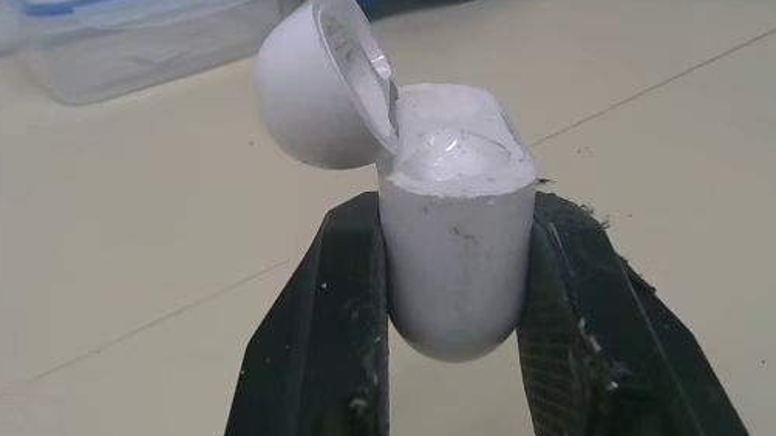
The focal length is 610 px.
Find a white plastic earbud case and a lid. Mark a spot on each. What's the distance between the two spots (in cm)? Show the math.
White plastic earbud case: at (456, 175), depth ≈ 7.3 cm
Lid: at (326, 93), depth ≈ 7.1 cm
Difference in the image plane ≈ 1.8 cm
Depth difference = 7.3 − 7.1 = 0.2 cm
Total distance = √(difference in the image plane² + depth difference²) = √(1.8² + 0.2²) = 1.8 cm
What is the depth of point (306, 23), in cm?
7.2
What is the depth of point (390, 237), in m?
0.078
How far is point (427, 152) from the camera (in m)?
0.077
